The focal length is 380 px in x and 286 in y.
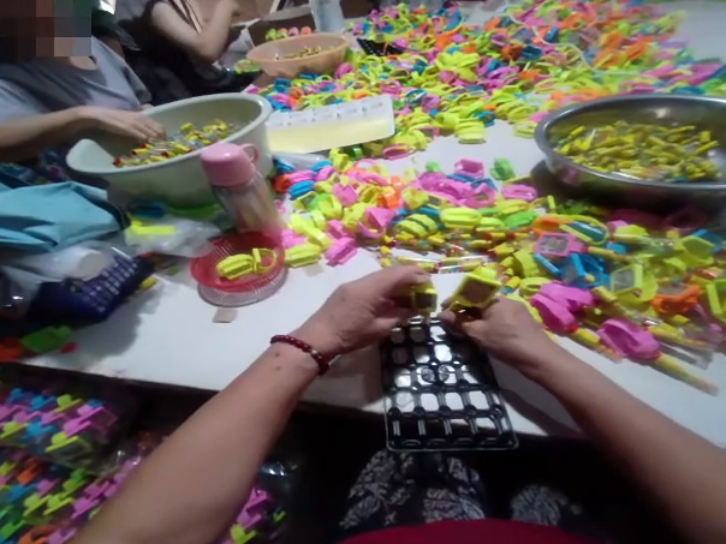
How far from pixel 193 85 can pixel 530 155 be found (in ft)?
4.032

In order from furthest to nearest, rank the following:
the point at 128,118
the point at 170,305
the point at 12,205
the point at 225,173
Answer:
the point at 128,118, the point at 170,305, the point at 225,173, the point at 12,205

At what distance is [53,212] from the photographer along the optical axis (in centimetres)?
41.0

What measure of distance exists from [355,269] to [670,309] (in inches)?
15.03

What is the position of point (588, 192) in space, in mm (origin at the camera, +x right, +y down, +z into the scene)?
(339, -159, 578)

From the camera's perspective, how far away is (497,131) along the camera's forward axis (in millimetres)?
841

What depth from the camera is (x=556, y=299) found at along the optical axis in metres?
0.450

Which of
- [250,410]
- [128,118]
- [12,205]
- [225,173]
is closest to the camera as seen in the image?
[250,410]

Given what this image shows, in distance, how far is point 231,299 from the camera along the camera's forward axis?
549 millimetres

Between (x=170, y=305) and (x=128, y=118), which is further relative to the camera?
(x=128, y=118)

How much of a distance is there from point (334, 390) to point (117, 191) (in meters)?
0.570

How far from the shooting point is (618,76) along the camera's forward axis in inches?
36.21

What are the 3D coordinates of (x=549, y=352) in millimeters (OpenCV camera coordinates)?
(164, 94, 345)

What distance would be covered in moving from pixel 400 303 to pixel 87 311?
1.443 ft

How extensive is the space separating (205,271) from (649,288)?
0.571 metres

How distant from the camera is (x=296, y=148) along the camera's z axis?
80.5 centimetres

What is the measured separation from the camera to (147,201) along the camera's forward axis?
582 millimetres

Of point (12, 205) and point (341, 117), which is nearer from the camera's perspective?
point (12, 205)

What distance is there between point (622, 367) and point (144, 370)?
558mm

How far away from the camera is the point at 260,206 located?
57.3 cm

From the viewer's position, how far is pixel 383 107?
2.696 feet

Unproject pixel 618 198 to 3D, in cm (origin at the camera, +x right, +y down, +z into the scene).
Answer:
(36.7, -14.0, 55.3)

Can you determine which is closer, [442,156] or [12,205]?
[12,205]
